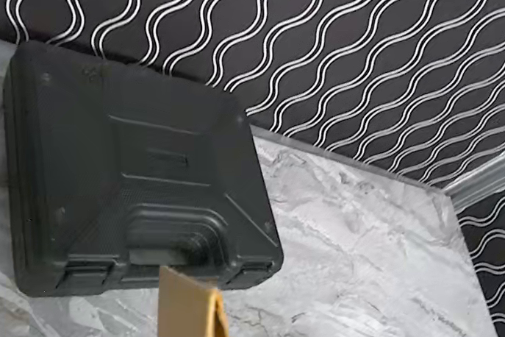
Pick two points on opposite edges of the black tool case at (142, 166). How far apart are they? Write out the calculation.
True size ≈ 18.5 cm
Edges: (138, 67), (147, 286)
Size in the image = √((147 - 138)² + (286 - 67)²) = 219 px
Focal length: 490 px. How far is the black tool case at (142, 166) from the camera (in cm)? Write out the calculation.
Depth = focal length × true size / size in the image = 490 × 18.5 / 219 = 41.4 cm
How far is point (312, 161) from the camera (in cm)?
64.9
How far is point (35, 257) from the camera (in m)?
0.33
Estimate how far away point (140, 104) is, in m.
0.43
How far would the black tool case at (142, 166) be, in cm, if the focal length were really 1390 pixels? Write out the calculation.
Depth = focal length × true size / size in the image = 1390 × 18.5 / 219 = 117.4 cm
